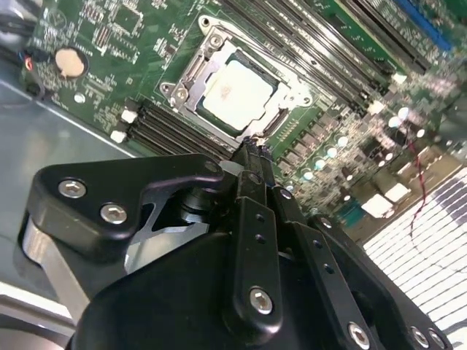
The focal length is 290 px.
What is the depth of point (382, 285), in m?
0.091
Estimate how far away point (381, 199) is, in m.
0.239
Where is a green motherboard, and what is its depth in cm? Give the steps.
Location: (362, 63)
Edges: (59, 106), (449, 106)
Size in the image = 449 - 59 = 390 px
Physical size ≈ 30.9 cm
Distance from the camera = focal length * physical size / size in the image = 290 * 30.9 / 390 = 23.0 cm
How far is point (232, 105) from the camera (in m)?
0.220
